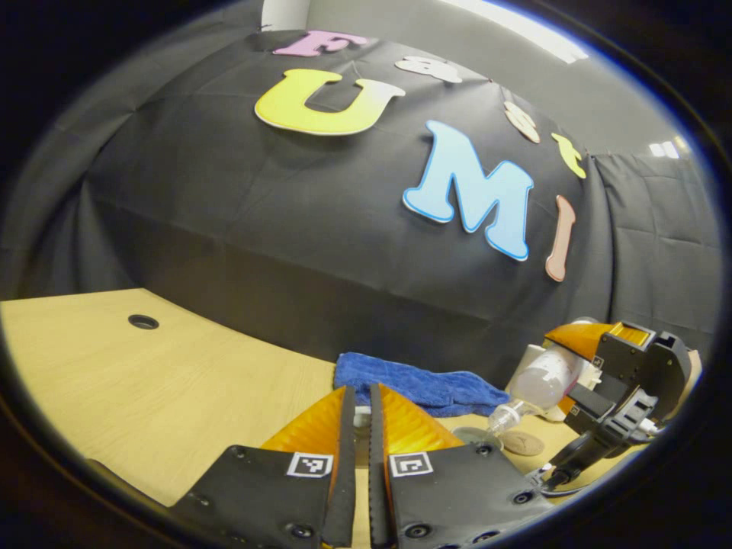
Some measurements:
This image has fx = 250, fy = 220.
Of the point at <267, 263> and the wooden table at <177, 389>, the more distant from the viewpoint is the point at <267, 263>.
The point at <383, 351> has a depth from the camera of 49.6 centimeters.
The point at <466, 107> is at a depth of 56.4 centimeters.
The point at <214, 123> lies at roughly 41.3 centimeters from the camera.
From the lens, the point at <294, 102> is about 43.6 centimeters away.
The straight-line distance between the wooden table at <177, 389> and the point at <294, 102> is 68.1 centimeters.
